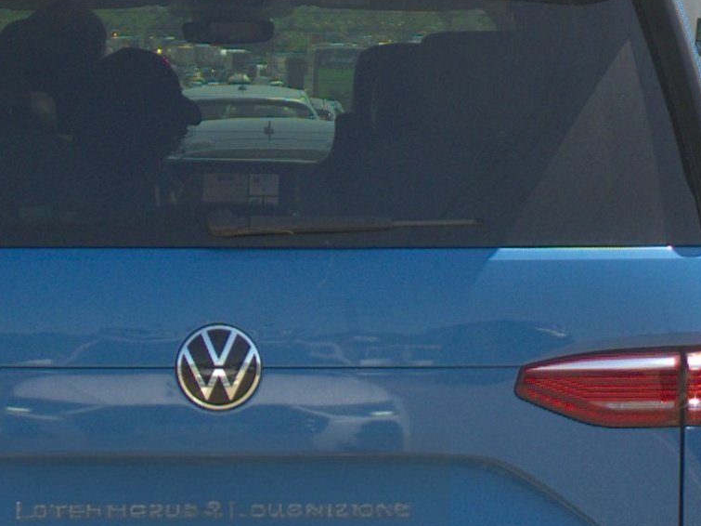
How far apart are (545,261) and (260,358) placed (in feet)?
1.50

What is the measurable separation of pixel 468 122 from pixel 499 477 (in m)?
0.58

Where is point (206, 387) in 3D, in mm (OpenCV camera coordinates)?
(-217, 187, 4815)

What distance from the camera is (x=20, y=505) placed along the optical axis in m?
4.84

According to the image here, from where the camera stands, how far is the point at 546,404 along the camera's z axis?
191 inches

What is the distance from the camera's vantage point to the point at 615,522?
16.0 feet

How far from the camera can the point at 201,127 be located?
530cm

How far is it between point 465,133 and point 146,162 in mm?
506

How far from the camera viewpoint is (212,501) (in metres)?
4.89

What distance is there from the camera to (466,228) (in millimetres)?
4955

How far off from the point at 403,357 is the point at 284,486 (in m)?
0.26

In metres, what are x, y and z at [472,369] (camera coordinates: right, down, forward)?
(0.18, 0.16, 4.84)

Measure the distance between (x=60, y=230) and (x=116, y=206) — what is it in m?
0.24

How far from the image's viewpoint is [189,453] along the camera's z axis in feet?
15.8

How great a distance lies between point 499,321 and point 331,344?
0.26 metres

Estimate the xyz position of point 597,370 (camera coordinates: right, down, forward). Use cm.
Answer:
(37, 16, 480)

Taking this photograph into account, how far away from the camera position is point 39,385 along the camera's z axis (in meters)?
4.81

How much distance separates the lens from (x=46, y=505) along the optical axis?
487cm
